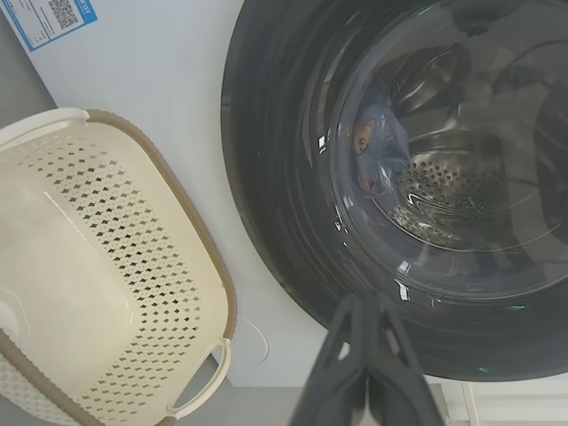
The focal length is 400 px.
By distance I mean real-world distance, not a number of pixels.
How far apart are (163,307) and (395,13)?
0.425m

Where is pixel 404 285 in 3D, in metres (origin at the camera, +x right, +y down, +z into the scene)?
(0.132, 0.081, 0.427)

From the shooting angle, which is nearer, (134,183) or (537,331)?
(537,331)

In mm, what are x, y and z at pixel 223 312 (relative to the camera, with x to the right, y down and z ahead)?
(-69, 121, 512)

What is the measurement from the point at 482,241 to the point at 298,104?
235 millimetres

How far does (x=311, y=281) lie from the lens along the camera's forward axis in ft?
1.384

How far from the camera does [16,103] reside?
486 millimetres

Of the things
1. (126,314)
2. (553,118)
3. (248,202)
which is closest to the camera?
(553,118)

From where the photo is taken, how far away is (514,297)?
1.230 feet

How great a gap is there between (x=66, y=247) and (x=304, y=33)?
14.01 inches

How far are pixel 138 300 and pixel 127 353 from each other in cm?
6.4

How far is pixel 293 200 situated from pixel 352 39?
152 mm

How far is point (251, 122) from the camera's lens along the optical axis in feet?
1.242

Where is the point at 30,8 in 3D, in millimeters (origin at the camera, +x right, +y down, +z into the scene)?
(-246, -201, 460)

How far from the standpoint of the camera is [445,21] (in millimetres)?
316

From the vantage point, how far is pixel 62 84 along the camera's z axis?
486 millimetres

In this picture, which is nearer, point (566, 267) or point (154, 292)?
point (566, 267)

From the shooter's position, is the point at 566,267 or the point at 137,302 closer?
the point at 566,267

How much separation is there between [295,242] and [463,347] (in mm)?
206

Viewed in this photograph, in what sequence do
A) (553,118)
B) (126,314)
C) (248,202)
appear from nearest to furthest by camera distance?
(553,118) → (248,202) → (126,314)

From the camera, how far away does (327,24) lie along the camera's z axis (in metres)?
0.325

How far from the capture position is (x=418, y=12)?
31.5 centimetres

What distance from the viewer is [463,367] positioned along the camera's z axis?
0.392 metres
